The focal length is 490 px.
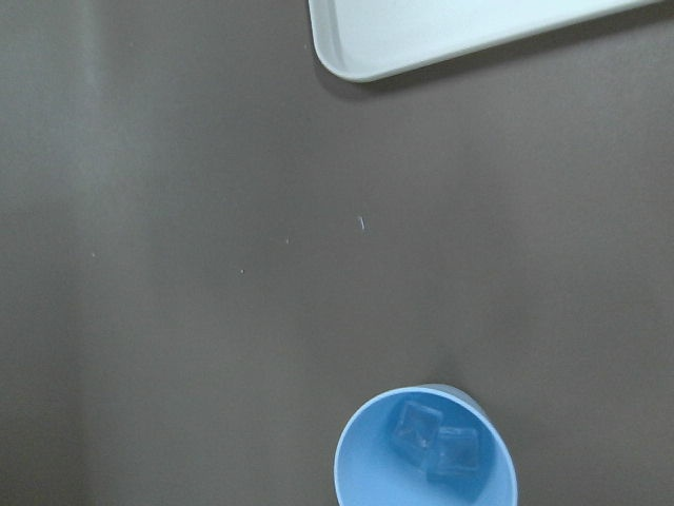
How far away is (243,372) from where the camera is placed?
321 millimetres

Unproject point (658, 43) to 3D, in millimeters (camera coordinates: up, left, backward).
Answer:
(115, -178, -269)

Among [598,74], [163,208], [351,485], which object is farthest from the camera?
[163,208]

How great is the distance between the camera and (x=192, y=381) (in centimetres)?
33.1

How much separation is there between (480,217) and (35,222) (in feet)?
1.12

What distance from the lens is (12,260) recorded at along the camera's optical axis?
0.39 m

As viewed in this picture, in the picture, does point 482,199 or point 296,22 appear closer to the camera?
point 482,199

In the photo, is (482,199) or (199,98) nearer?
(482,199)

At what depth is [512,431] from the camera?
0.27 m

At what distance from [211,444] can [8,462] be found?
17.8 centimetres

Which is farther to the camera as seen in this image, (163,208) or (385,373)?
(163,208)

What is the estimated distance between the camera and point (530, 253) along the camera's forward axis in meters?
0.28

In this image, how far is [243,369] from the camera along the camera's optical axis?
0.32 m

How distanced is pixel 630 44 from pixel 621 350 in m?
0.17

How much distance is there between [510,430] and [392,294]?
100 mm

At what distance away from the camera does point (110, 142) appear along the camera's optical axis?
1.228 ft

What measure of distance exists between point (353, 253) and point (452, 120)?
4.01 inches

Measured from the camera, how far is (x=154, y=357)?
34.2 centimetres

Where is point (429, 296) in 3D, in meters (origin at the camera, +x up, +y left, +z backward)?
(-0.027, -0.054, -0.291)

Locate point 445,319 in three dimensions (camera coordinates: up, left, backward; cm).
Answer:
(-4.0, -6.3, -28.7)

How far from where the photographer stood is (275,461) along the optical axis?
0.31 metres

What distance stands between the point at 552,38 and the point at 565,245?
0.12m

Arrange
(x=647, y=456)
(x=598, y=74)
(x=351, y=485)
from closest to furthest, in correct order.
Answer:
(x=351, y=485) < (x=647, y=456) < (x=598, y=74)
